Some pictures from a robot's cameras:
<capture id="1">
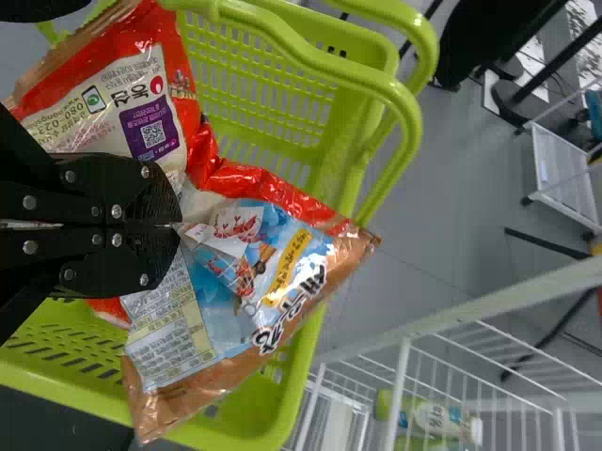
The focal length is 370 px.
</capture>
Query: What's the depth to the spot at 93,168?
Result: 4.7in.
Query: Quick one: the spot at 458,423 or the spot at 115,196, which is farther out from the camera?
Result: That would be the spot at 458,423.
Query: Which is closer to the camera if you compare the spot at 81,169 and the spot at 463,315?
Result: Closer: the spot at 81,169
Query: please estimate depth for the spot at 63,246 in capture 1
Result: Looks like 4.2in.
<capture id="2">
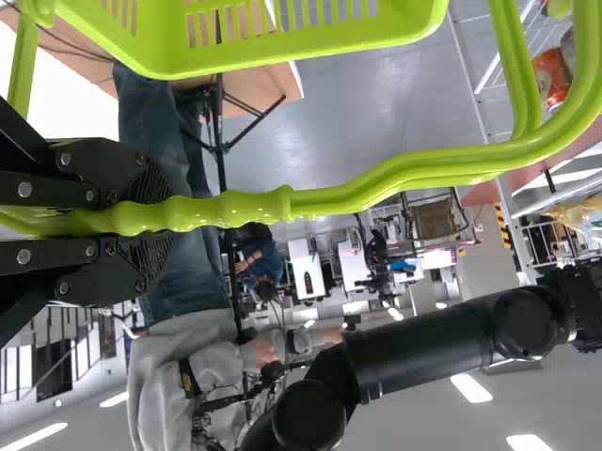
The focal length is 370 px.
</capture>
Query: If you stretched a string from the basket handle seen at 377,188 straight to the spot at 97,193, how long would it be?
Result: Approximately 4.8in.
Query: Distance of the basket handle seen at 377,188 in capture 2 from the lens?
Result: Maybe 6.4in.
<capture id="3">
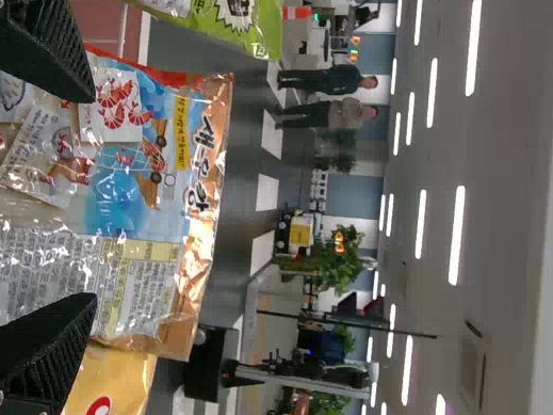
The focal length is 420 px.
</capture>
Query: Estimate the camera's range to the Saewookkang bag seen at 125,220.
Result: The camera is 8.2in from the Saewookkang bag seen at 125,220.
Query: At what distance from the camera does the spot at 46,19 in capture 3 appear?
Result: Close to 4.7in.
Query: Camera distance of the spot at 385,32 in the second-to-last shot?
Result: Looks like 12.9in.
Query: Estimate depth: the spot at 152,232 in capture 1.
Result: It's 6.2in away.
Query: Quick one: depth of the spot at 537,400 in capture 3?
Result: Its depth is about 8.6in.
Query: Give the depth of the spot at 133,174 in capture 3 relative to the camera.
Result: It's 8.2in away.
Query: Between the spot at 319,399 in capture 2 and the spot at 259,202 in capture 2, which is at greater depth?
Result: It would be the spot at 319,399 in capture 2.
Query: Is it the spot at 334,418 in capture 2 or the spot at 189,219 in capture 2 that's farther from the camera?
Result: The spot at 334,418 in capture 2 is further away.
